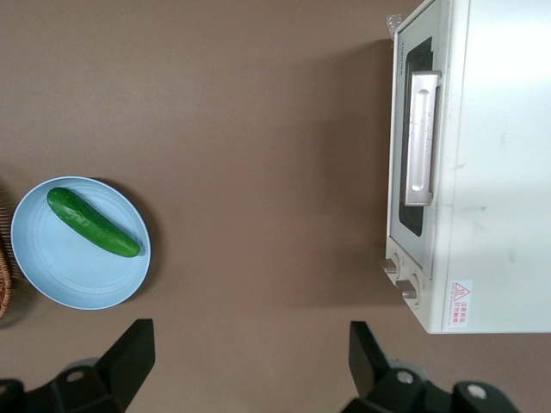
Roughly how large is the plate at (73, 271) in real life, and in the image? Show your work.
Physical size: about 21.7 cm
Opposite edges: (12, 243), (149, 243)
Apparent size = 149 - 12 = 137 px
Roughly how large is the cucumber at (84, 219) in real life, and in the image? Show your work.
Physical size: about 15.9 cm
Opposite edges: (49, 191), (131, 257)
Apparent size = sqrt((131 - 49)^2 + (257 - 191)^2) = 105 px
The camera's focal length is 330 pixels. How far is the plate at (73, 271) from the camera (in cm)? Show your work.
Depth = focal length * physical size / apparent size = 330 * 21.7 / 137 = 52.3 cm
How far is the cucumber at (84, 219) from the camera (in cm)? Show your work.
Depth = focal length * physical size / apparent size = 330 * 15.9 / 105 = 50.0 cm
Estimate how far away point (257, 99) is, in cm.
50.0
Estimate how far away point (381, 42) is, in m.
0.485
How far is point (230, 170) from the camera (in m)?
0.524
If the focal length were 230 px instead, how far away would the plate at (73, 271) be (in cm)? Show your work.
Depth = focal length * physical size / apparent size = 230 * 21.7 / 137 = 36.4 cm
